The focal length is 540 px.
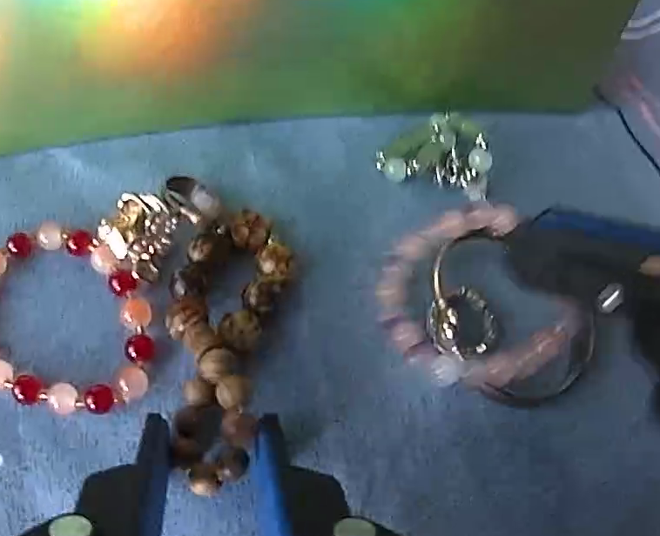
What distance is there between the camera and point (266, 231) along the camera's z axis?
0.16 meters

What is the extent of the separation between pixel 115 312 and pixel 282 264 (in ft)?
0.16

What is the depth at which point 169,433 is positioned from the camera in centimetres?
11.0

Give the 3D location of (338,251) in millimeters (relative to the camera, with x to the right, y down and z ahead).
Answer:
(3, -5, 164)

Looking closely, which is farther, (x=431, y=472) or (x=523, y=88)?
(x=523, y=88)

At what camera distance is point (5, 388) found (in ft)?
0.39

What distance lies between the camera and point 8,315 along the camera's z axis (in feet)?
0.43

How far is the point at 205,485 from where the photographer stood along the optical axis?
11.7 centimetres

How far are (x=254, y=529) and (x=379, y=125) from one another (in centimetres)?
14.7

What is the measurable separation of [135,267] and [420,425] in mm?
89

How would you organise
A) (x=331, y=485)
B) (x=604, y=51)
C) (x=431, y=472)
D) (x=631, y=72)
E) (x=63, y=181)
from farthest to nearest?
1. (x=631, y=72)
2. (x=604, y=51)
3. (x=63, y=181)
4. (x=431, y=472)
5. (x=331, y=485)

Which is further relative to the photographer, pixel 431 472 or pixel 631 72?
pixel 631 72

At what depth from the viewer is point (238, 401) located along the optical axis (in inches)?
4.99

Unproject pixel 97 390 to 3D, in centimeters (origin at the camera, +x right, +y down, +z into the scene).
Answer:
(-5.7, 3.1, 12.2)

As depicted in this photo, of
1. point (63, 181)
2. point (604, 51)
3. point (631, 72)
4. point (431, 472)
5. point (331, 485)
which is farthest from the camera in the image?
point (631, 72)

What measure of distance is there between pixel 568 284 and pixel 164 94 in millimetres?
132

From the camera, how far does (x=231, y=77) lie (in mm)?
164

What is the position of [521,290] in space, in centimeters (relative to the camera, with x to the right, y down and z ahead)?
(6.5, 0.7, 17.2)

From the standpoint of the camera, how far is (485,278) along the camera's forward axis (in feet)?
0.56

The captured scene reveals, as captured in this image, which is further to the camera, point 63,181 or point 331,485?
point 63,181

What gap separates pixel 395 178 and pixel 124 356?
107 mm

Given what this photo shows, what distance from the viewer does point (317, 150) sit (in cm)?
18.5

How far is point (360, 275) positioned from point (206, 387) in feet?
0.19
